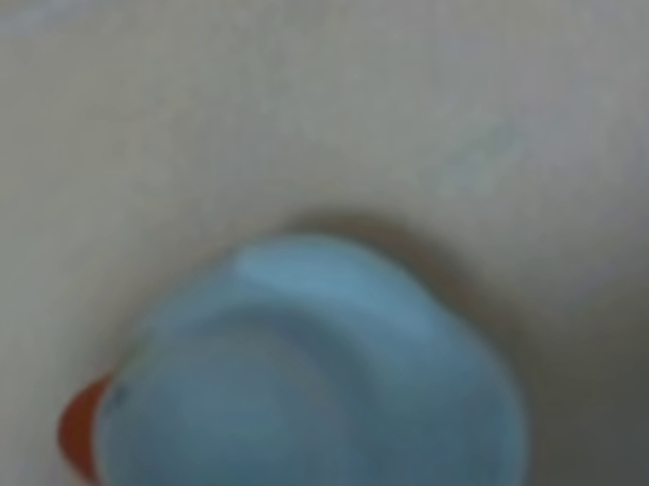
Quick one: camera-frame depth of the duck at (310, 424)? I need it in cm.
It's about 17.4 cm away.

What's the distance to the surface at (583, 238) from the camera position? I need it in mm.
About 198 mm from the camera.

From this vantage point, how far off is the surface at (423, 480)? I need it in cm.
I'd estimate 18.2 cm.

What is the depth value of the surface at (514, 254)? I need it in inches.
The depth is 7.8 in.

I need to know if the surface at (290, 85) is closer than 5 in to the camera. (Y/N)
N

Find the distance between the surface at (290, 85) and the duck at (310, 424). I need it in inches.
Straight line: 2.0 in.

